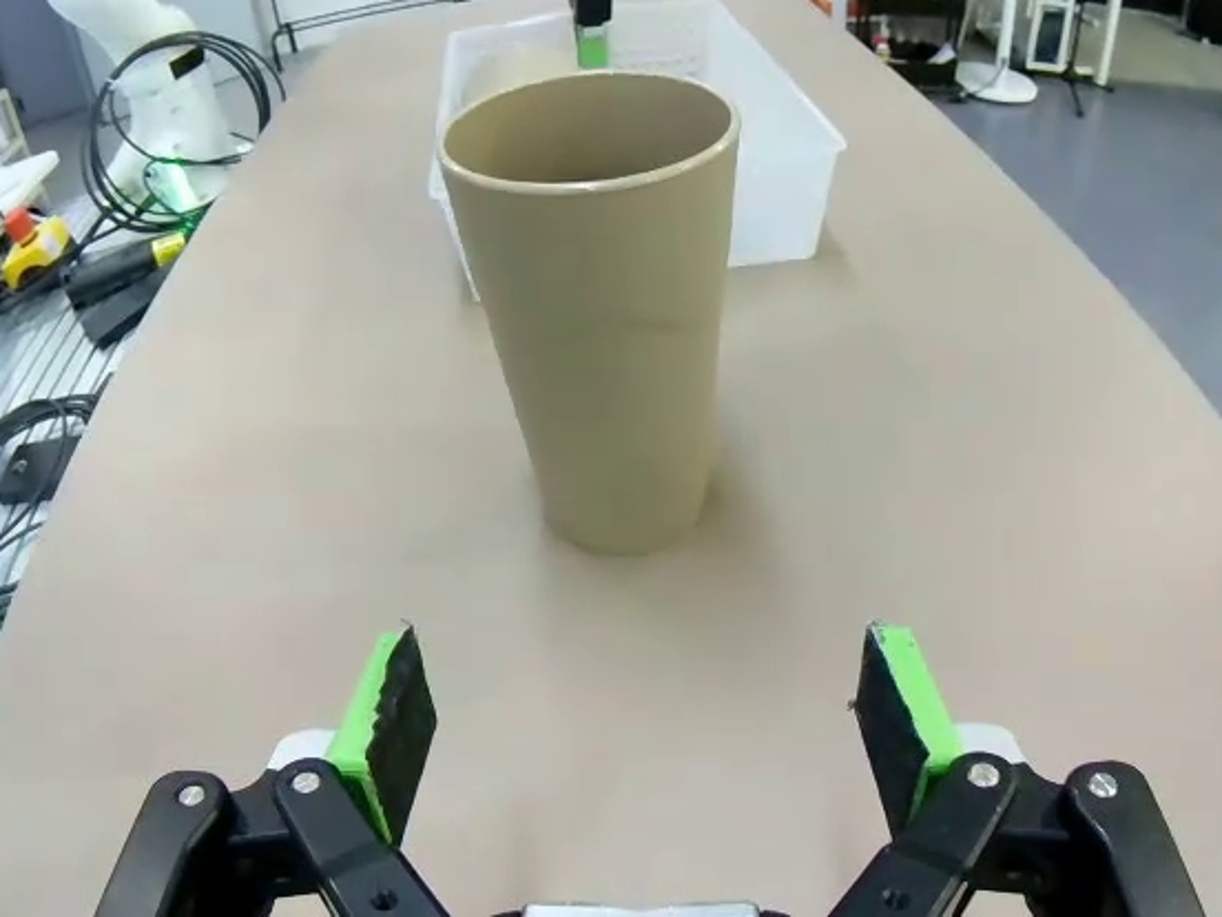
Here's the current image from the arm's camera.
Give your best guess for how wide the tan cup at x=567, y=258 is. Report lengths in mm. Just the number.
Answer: 71
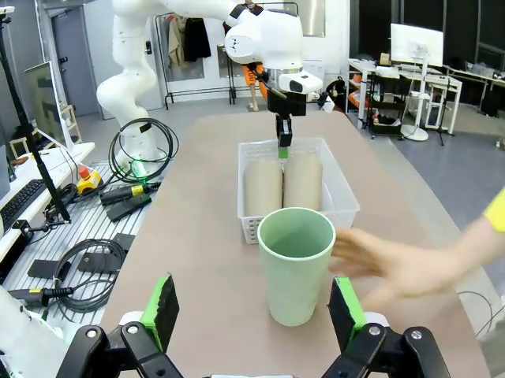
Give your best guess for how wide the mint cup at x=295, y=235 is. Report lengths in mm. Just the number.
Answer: 72
